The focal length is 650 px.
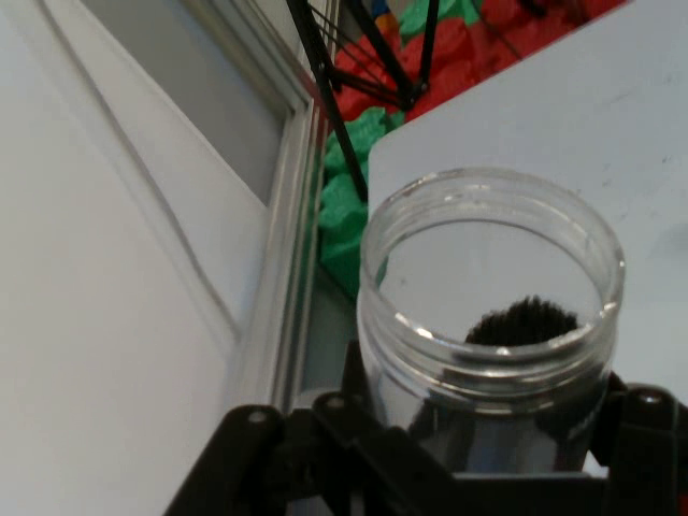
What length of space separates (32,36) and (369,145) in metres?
0.486

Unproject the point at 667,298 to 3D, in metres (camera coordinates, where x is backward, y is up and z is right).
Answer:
(-0.487, -0.030, 0.239)

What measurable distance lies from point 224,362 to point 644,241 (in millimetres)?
479

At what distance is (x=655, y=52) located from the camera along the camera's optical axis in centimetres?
67.6

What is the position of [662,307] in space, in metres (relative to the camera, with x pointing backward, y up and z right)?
(-0.484, -0.037, 0.235)

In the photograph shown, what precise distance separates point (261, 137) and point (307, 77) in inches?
6.84

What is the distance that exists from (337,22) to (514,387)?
1475 millimetres

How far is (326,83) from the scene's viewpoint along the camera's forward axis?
84.9cm

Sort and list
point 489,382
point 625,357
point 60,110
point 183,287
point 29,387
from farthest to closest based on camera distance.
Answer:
point 183,287, point 60,110, point 29,387, point 625,357, point 489,382

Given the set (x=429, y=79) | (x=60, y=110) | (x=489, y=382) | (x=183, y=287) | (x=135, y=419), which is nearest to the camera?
(x=489, y=382)

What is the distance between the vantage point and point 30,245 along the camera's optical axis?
597mm

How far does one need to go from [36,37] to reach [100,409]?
402mm

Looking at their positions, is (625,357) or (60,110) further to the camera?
(60,110)

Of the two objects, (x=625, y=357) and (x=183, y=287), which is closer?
(x=625, y=357)

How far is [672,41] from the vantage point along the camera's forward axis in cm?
67.2

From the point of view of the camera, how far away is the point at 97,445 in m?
0.578

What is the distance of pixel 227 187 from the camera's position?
3.042 feet

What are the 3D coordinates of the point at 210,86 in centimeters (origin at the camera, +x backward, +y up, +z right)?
(-98.8, 26.0, -20.3)

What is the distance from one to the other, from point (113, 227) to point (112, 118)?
5.72 inches

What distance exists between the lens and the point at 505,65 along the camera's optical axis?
94.6 cm

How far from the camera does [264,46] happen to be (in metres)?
1.097

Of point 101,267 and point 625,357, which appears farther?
point 101,267

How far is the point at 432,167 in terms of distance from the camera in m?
0.773
